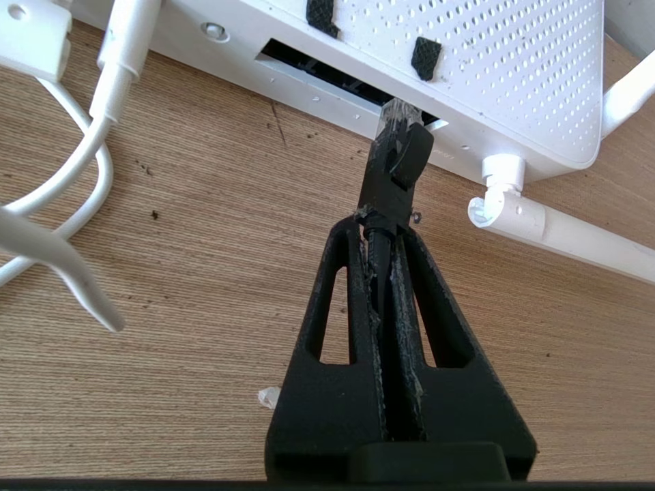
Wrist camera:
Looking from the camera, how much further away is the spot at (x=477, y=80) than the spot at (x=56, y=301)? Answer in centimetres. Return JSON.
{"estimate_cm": 2.8}
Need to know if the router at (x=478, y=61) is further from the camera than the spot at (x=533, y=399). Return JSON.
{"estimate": false}
